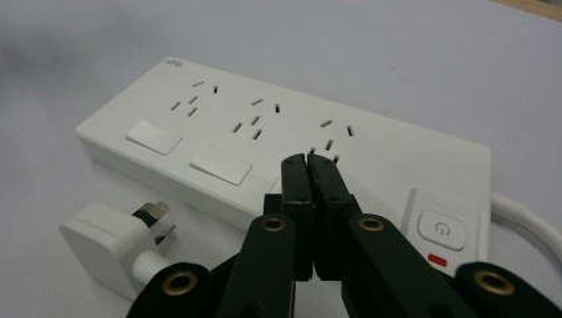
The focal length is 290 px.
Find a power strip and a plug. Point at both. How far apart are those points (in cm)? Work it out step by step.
Power strip: pixel (199, 129), depth ≈ 16.0 cm
Plug: pixel (112, 241), depth ≈ 10.4 cm
Offset in the image plane ≈ 4.9 cm
Depth offset = 16.0 − 10.4 = 5.6 cm
Straight-line distance = √(offset in the image plane² + depth offset²) = √(4.9² + 5.6²) = 7.4 cm
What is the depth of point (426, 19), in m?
0.281
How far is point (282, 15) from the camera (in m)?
0.295
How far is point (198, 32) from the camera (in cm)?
27.8
